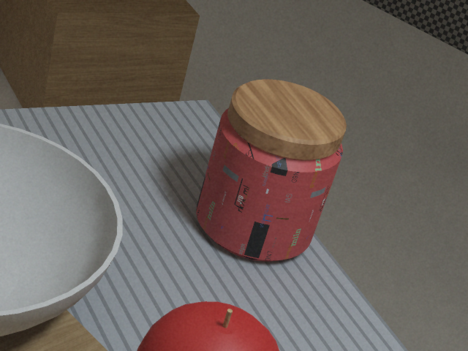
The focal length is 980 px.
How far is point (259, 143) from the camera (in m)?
0.588
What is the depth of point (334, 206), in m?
2.053
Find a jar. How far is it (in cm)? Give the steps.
Position in the image: (270, 170)
Endpoints: (241, 256), (298, 85)
Apparent size = √((298 − 241)² + (256 − 85)²) = 180 px
True size ≈ 11.7 cm
Depth = focal length × true size ÷ apparent size = 980 × 11.7 ÷ 180 = 63.7 cm
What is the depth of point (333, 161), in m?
0.608
